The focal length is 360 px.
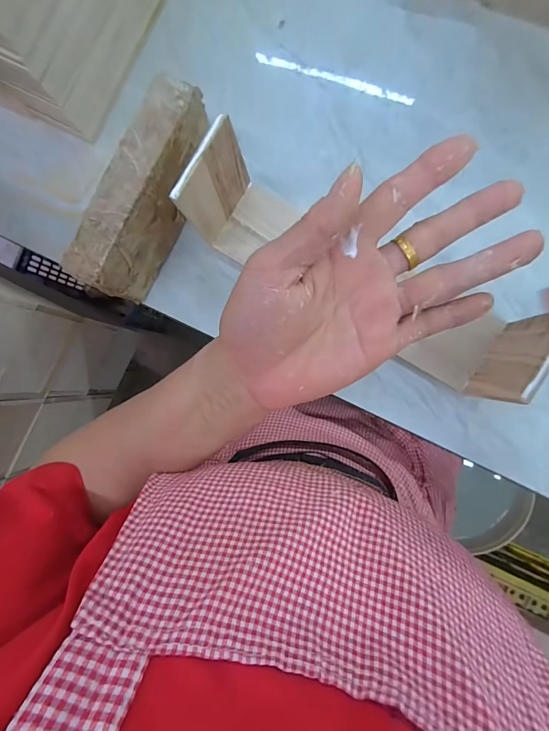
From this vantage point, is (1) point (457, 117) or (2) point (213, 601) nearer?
(2) point (213, 601)

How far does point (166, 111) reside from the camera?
33.3 cm

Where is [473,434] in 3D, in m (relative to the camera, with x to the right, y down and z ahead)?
(0.215, 0.075, 0.390)

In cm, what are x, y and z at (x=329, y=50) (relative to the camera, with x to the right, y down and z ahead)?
(6.4, -37.2, 42.6)

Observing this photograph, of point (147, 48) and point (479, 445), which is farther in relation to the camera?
point (147, 48)

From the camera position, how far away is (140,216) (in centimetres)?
35.0

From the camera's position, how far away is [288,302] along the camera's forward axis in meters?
0.180

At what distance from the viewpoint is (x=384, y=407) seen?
1.315 ft

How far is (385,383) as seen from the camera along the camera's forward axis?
1.314ft

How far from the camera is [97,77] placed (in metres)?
0.414

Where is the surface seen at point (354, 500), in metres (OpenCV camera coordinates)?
(0.050, 0.085, 0.226)

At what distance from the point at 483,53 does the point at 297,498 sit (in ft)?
1.670

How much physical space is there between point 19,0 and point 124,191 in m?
0.186

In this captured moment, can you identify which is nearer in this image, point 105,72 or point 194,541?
point 194,541

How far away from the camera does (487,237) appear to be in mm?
400

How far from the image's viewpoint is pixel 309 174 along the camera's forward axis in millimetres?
419

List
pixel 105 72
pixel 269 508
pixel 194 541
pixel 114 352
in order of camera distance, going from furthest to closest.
pixel 114 352 > pixel 105 72 > pixel 269 508 > pixel 194 541

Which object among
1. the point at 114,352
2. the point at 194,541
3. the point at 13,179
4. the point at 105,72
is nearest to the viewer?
the point at 194,541

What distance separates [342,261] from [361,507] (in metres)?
0.148

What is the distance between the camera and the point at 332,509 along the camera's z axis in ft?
0.709

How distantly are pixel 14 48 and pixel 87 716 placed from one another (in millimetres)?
494

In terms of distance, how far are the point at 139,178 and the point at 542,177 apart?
422mm

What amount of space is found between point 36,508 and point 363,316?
22.7 centimetres
